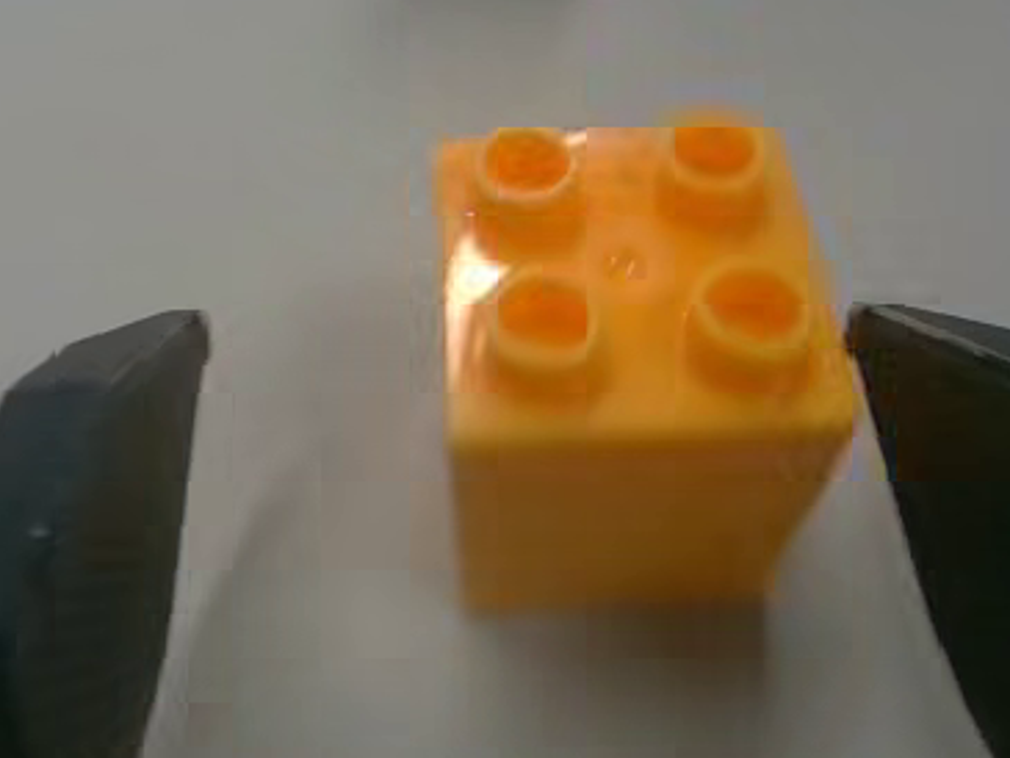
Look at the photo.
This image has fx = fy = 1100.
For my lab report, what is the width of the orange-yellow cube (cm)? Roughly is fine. I'd put it at 3 cm.
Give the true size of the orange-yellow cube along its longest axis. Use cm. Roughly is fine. It's about 4 cm long.
